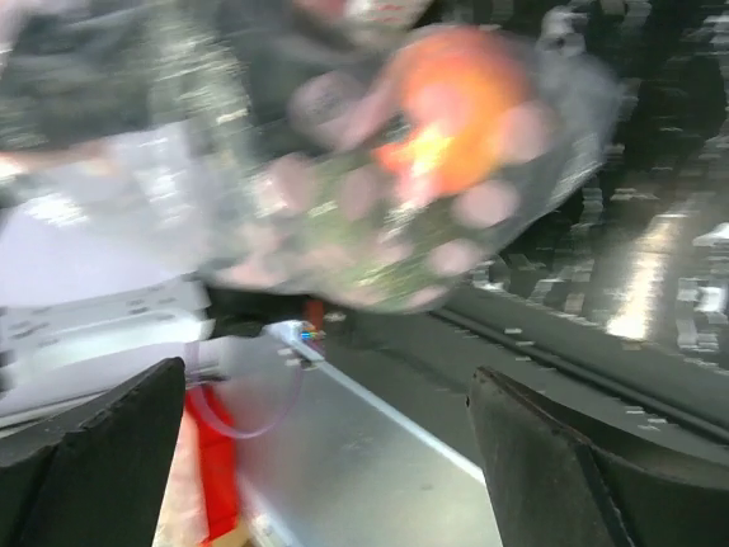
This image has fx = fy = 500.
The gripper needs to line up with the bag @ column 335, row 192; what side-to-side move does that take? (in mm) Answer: right by 6 millimeters
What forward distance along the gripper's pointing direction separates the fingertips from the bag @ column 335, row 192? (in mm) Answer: 109 millimeters
